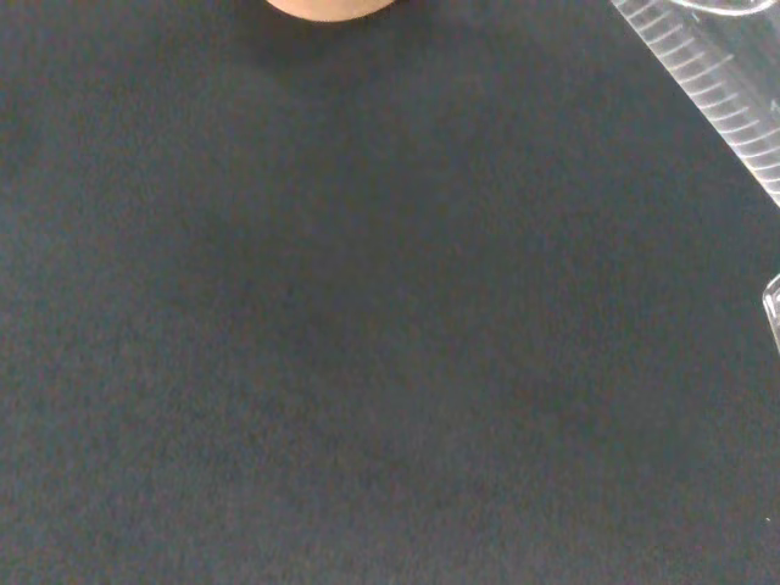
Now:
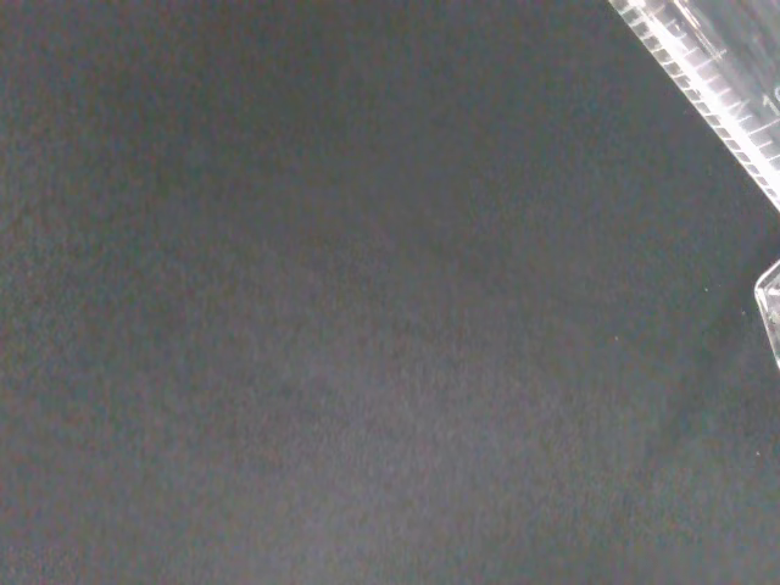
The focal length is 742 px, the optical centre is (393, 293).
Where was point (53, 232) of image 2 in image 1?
[122, 369]
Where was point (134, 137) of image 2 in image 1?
[213, 273]
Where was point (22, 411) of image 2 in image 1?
[60, 570]
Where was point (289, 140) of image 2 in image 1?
[366, 275]
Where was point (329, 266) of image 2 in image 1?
[403, 413]
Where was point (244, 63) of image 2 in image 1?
[326, 201]
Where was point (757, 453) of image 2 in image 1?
out of view
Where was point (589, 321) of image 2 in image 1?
[727, 496]
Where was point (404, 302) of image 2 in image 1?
[489, 460]
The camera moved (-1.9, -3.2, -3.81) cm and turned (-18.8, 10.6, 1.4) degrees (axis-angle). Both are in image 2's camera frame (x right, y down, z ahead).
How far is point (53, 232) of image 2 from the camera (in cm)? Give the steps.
Same point in image 1: (122, 369)
Lens distortion: small
With the camera's turn undone = (122, 369) rotated by (18.8, -10.6, -1.4) degrees = (-56, 127)
Parallax in x = -56 − 53 = -109 px
Pixels from centre = -56 − 393 = -449 px
Depth = (focal length × move right − pixels from centre × move ahead) / parallax = (742 × (-1.9) − (-449) × (-3.81)) / (-109) = (-1409.8 − 1710.69) / (-109) = -3120.49 / (-109) = 28.6 cm
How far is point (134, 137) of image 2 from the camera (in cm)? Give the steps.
Same point in image 1: (213, 273)
Lens distortion: small
With the camera's turn undone = (213, 273) rotated by (18.8, -10.6, -1.4) degrees = (36, 14)
Parallax in y = 14 − 137 = -123 px
Pixels from centre = 14 − 293 = -279 px
Depth = (focal length × move down − pixels from centre × move ahead) / parallax = (742 × (-3.2) − (-279) × (-3.81)) / (-123) = (-2374.4 − 1062.99) / (-123) = -3437.39 / (-123) = 27.9 cm
